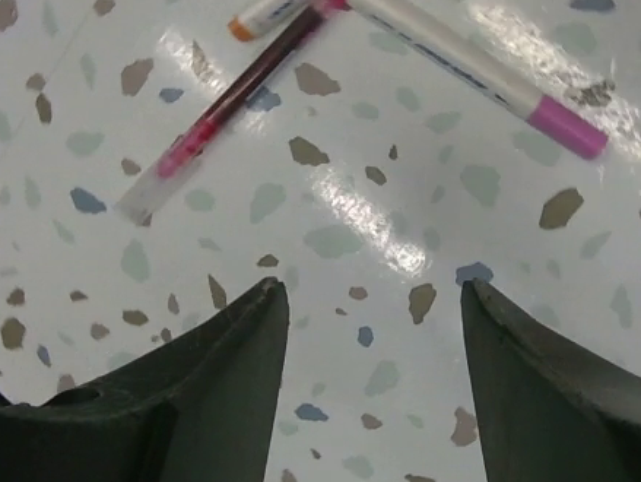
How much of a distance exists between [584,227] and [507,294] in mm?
43

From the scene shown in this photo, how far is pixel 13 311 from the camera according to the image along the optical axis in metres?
0.315

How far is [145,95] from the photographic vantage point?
26.8 centimetres

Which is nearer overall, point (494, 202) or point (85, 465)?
point (85, 465)

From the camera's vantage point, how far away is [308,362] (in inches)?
10.81

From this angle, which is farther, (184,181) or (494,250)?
(184,181)

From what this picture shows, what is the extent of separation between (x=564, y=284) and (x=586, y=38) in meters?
0.099

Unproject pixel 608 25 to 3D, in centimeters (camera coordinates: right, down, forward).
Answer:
(11.0, -8.3, 20.7)

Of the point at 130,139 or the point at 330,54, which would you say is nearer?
the point at 330,54

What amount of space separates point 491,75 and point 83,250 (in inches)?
8.28

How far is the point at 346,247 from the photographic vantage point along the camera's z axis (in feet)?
0.842

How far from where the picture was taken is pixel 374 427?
0.894 ft

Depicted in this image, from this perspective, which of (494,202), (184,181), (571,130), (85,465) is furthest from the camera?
(184,181)

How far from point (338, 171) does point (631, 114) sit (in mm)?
121

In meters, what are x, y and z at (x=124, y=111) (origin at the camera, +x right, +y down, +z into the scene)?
(-0.090, -0.060, 0.272)

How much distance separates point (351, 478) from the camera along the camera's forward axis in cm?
28.2

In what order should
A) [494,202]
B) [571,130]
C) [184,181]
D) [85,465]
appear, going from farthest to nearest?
[184,181] > [494,202] > [571,130] > [85,465]

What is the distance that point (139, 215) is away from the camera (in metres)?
0.282

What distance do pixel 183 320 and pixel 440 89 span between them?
0.163 metres

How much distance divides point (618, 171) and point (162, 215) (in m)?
0.202

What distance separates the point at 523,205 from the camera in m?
0.231

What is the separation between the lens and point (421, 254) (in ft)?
0.813

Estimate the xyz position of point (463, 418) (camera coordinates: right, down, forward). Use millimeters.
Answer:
(65, 81, 259)
